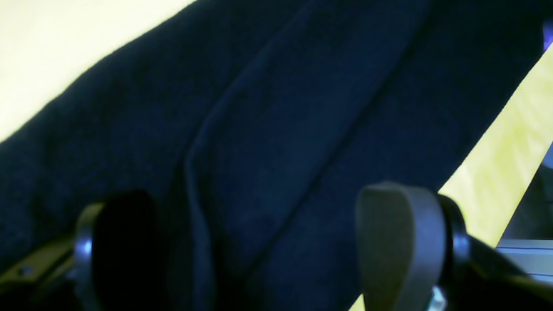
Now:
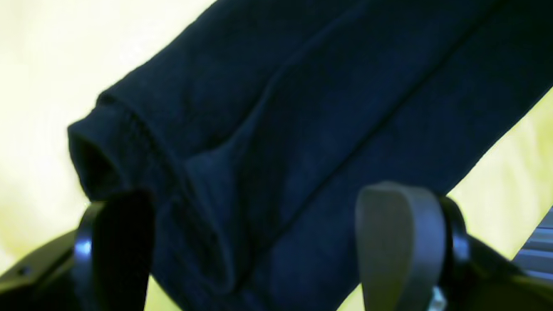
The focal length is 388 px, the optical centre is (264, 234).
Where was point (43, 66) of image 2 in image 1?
out of view
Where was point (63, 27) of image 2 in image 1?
out of view
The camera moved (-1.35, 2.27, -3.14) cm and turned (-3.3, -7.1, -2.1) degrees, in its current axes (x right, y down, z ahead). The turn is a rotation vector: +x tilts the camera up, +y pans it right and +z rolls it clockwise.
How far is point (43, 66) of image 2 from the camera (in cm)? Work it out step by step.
In image 1: out of view, so can't triangulate
Estimated depth: about 15.1 cm
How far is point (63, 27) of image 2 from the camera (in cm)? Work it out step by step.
In image 1: out of view, so can't triangulate
Estimated depth: about 15.3 cm
